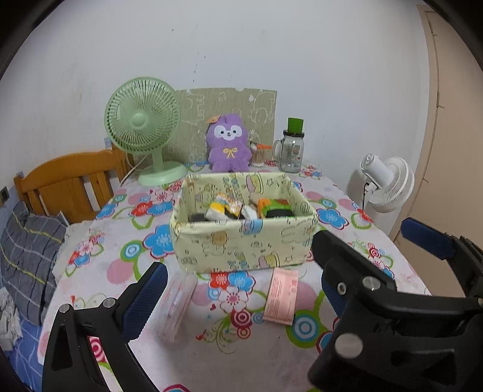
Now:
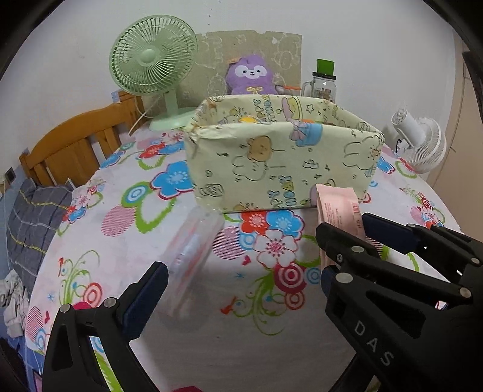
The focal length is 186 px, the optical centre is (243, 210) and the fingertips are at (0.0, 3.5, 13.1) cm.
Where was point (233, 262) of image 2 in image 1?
[204, 308]
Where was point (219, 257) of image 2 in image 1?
[195, 304]
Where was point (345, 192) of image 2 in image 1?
[287, 272]
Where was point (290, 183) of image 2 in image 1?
[243, 256]
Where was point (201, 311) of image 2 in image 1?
[184, 338]
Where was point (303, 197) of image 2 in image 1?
[254, 263]
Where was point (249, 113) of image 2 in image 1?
[219, 189]
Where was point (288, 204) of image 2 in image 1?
[243, 268]
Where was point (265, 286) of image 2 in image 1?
[224, 324]
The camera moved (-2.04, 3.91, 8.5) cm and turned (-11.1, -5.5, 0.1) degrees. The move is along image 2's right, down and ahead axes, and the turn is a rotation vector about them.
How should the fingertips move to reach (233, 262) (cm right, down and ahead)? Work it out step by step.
Match in image 1: (204, 308)
Lens distortion: too large to triangulate
Estimated depth ≈ 16.1 cm
Right of the camera = (x - centre x) × depth / focal length = (233 - 243) × 16.1 / 186 = -0.9 cm
Down from the camera = (y - centre y) × depth / focal length = (262 - 210) × 16.1 / 186 = 4.5 cm
Offset = (right, down, depth) - fingertips = (-0.9, 4.5, 16.1) - (0.0, 3.5, 13.1) = (-0.9, 1.0, 3.0) cm
Would the fingertips close on that exact spot? no
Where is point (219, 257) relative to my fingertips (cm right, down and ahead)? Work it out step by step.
Match in image 1: (195, 304)
Lens distortion: too large to triangulate
Estimated depth ≈ 16.5 cm
Right of the camera = (x - centre x) × depth / focal length = (219 - 243) × 16.5 / 186 = -2.1 cm
Down from the camera = (y - centre y) × depth / focal length = (257 - 210) × 16.5 / 186 = 4.2 cm
Offset = (right, down, depth) - fingertips = (-2.1, 4.2, 16.5) - (0.0, 3.5, 13.1) = (-2.1, 0.7, 3.4) cm
Would the fingertips close on that exact spot? no
